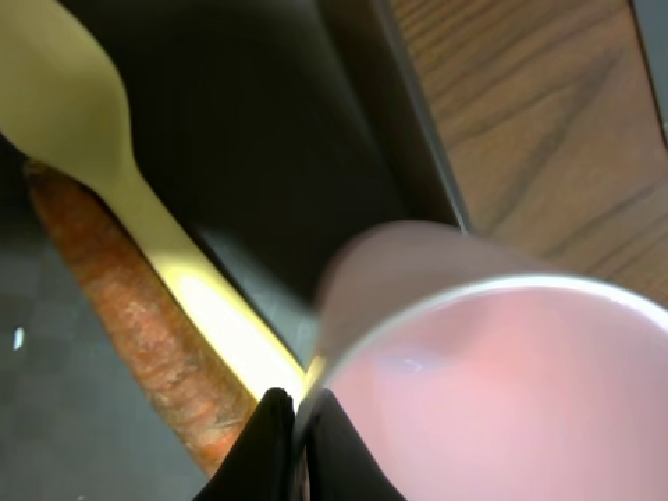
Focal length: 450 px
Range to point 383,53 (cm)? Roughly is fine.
14 centimeters
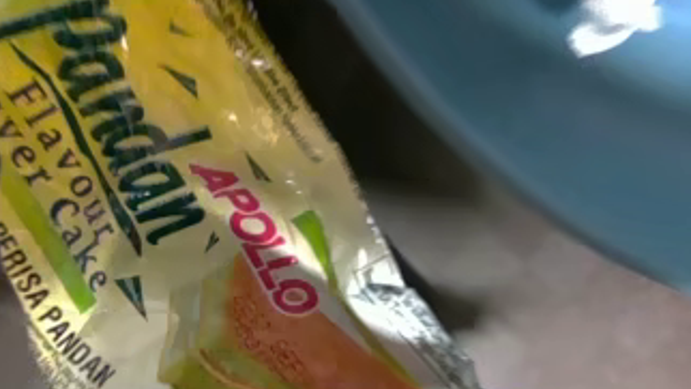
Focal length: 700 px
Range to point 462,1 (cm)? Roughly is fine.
11 centimeters
